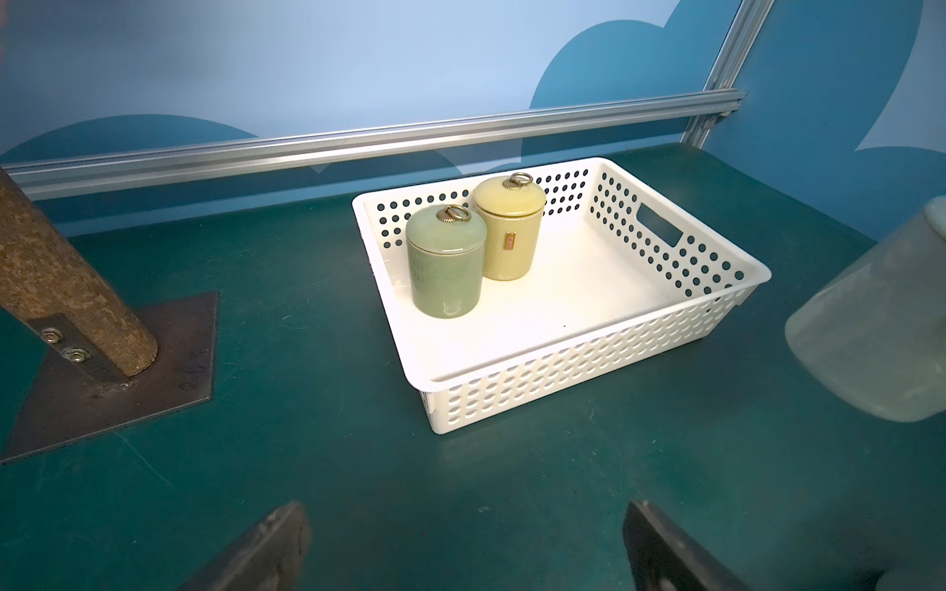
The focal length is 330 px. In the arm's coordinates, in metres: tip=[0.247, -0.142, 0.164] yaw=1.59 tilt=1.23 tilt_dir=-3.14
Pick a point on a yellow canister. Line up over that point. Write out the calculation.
Yellow canister: pixel (507, 198)
Where the gripper would land: (458, 590)
Offset right in the image ≈ 0.046 m
Offset up in the image ≈ 0.294 m
Image right, in the arm's axes = (cos(yaw), sin(yaw)) = (cos(1.59), sin(1.59)) = (-0.019, 1.000)
Image up, in the arm's axes = (-sin(yaw), cos(yaw)) = (-1.000, -0.019)
Move = offset right * image right + offset up * image up = 0.046 * (-0.019, 1.000) + 0.294 * (-1.000, -0.019) = (-0.295, 0.040) m
Target = tip + move = (0.247, -0.142) + (-0.295, 0.040) = (-0.048, -0.102) m
Distance to move = sqrt((-0.295)^2 + 0.040^2) = 0.298 m
Lined up to begin with (within 0.02 m)? 0.298 >= 0.02, so no
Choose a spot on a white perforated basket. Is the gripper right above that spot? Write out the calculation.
White perforated basket: pixel (616, 296)
Where the gripper would land: (458, 590)
Offset right in the image ≈ 0.178 m
Offset up in the image ≈ 0.252 m
Image right, in the arm's axes = (cos(yaw), sin(yaw)) = (cos(1.59), sin(1.59)) = (-0.019, 1.000)
Image up, in the arm's axes = (-sin(yaw), cos(yaw)) = (-1.000, -0.019)
Move = offset right * image right + offset up * image up = 0.178 * (-0.019, 1.000) + 0.252 * (-1.000, -0.019) = (-0.255, 0.173) m
Target = tip + move = (0.247, -0.142) + (-0.255, 0.173) = (-0.008, 0.031) m
Distance to move = sqrt((-0.255)^2 + 0.173^2) = 0.308 m
Lined up (within 0.02 m)? 0.308 >= 0.02, so no
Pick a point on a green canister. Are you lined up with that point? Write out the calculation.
Green canister: pixel (445, 230)
Where the gripper would land: (458, 590)
Offset right in the image ≈ -0.016 m
Offset up in the image ≈ 0.237 m
Image right, in the arm's axes = (cos(yaw), sin(yaw)) = (cos(1.59), sin(1.59)) = (-0.019, 1.000)
Image up, in the arm's axes = (-sin(yaw), cos(yaw)) = (-1.000, -0.019)
Move = offset right * image right + offset up * image up = -0.016 * (-0.019, 1.000) + 0.237 * (-1.000, -0.019) = (-0.237, -0.021) m
Target = tip + move = (0.247, -0.142) + (-0.237, -0.021) = (0.010, -0.163) m
Distance to move = sqrt((-0.237)^2 + (-0.021)^2) = 0.238 m
Lined up (within 0.02 m)? 0.238 >= 0.02, so no
